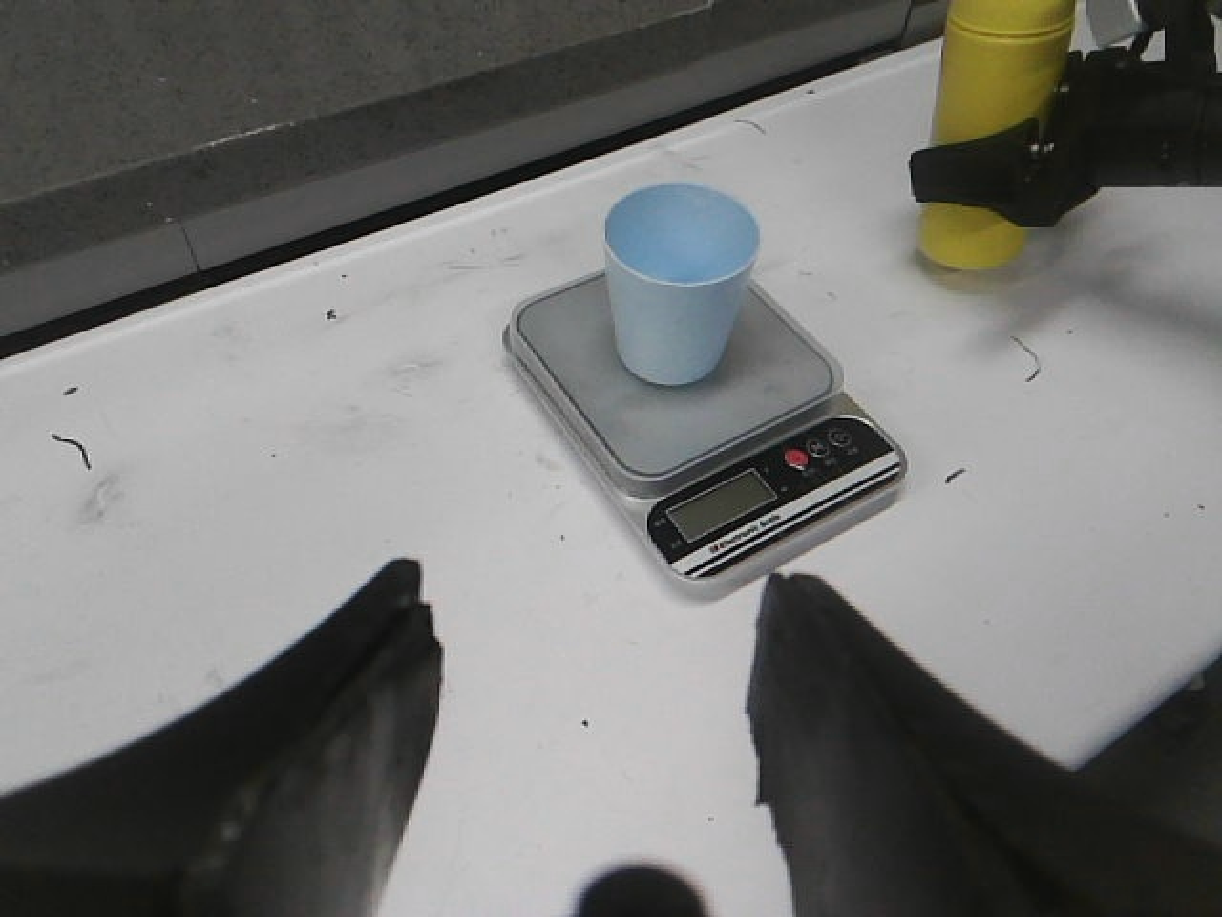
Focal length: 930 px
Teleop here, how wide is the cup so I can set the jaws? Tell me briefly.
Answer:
Something like 6.6 cm.
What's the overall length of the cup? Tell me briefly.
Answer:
Roughly 10.0 cm.
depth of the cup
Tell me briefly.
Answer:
Roughly 48.4 cm.
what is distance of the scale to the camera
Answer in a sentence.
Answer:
It's 47.7 cm away.
